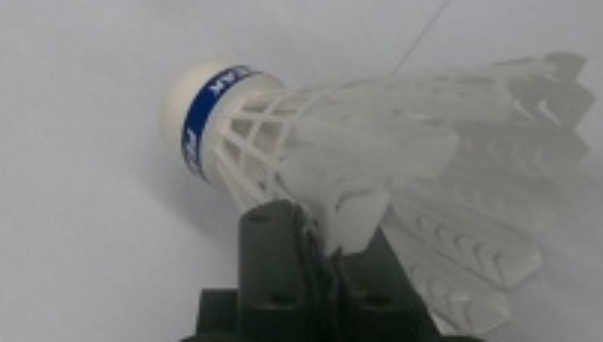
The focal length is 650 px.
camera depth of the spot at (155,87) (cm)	16.4
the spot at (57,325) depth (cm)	13.7
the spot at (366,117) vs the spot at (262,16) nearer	spot at (366,117)
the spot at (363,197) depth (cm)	9.9
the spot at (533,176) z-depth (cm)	11.5
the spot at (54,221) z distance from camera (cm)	14.9
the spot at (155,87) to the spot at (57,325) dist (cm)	6.4
